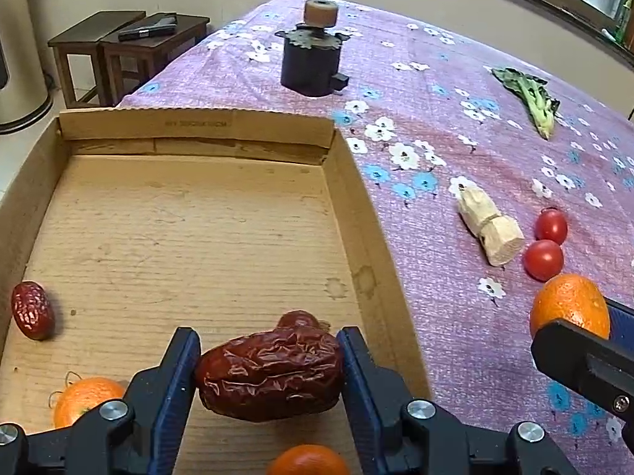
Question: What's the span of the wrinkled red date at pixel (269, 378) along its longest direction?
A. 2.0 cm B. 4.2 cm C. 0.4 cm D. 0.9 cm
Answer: B

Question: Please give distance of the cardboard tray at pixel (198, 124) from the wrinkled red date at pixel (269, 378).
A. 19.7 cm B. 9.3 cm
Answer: A

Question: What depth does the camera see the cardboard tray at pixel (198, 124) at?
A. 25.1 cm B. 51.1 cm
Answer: A

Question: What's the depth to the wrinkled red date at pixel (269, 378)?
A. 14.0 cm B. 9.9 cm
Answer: B

